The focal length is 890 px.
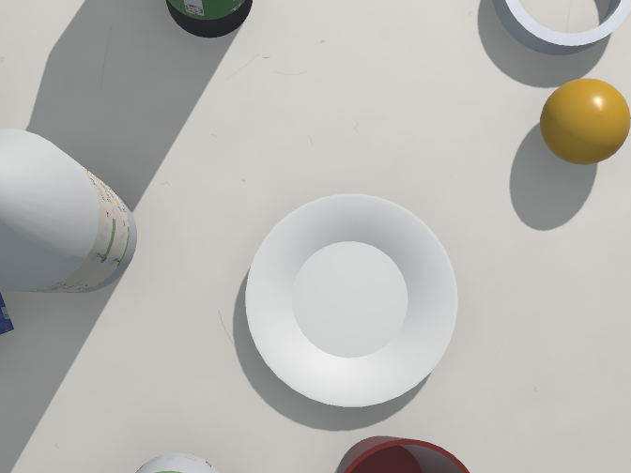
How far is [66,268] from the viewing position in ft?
1.382

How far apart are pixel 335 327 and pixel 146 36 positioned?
0.774 feet

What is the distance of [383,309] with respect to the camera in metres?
0.600

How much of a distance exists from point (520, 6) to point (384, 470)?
0.323m

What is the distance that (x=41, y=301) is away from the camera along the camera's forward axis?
0.588 m

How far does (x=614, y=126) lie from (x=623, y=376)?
172 millimetres

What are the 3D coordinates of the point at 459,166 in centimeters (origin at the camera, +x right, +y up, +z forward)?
(9.9, 4.8, 61.4)

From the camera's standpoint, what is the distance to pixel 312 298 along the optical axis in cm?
59.7

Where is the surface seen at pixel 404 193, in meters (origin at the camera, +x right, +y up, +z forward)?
(0.061, 0.029, 0.610)

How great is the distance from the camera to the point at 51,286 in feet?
1.462

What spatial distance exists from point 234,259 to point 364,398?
126 millimetres

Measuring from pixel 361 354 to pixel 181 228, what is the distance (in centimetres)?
14.7

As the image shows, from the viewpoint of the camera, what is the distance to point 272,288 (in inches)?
23.16

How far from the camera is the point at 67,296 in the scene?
58.9 centimetres

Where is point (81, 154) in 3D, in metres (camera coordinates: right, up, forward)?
(-0.158, 0.055, 0.596)

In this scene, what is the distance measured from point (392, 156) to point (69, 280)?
0.249 metres

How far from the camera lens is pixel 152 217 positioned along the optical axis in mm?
597

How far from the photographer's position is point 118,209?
521 mm
